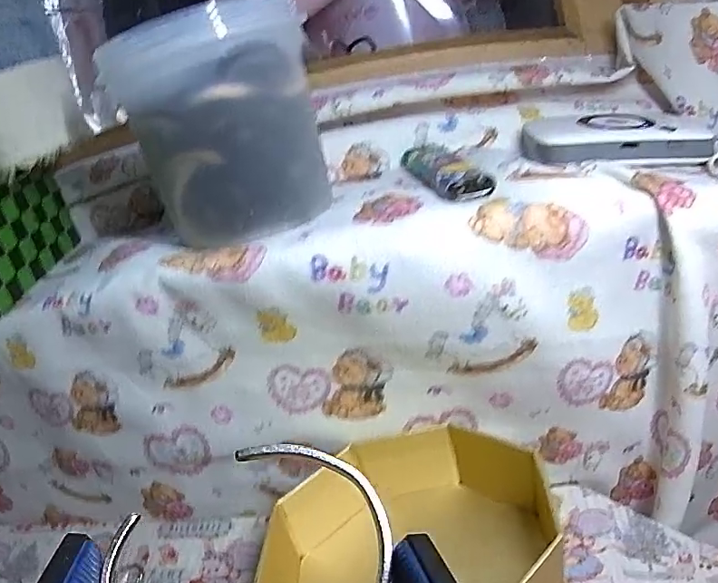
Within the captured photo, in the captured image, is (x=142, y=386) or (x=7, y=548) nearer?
(x=142, y=386)

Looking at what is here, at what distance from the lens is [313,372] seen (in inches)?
9.72

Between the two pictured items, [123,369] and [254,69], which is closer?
[254,69]

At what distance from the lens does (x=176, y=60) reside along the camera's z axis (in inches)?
8.01

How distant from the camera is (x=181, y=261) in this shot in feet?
0.765

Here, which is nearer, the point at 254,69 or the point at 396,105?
the point at 254,69

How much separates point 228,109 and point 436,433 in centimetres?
17.3

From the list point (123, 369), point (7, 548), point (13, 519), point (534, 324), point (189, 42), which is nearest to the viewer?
point (189, 42)

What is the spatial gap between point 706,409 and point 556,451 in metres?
0.088

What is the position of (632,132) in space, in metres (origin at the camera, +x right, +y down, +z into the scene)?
(0.133, -0.081, 0.239)

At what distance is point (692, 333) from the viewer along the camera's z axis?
0.686 feet

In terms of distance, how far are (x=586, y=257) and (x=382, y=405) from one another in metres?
0.114

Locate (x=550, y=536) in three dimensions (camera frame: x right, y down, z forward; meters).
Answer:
(0.080, 0.091, 0.196)

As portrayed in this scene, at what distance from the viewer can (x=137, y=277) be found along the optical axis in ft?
0.761

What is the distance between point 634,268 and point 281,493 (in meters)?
0.206

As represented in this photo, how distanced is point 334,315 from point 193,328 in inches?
2.49

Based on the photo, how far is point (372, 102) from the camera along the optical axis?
1.009 feet

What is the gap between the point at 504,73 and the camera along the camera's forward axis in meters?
0.301

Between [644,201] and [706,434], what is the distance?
0.134 m

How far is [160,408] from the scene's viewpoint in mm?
255

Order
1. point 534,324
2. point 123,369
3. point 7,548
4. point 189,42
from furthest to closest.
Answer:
point 7,548
point 123,369
point 534,324
point 189,42

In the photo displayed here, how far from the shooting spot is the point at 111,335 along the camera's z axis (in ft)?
0.780

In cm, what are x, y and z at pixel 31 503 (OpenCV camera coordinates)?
(-20.7, 13.1, 29.0)
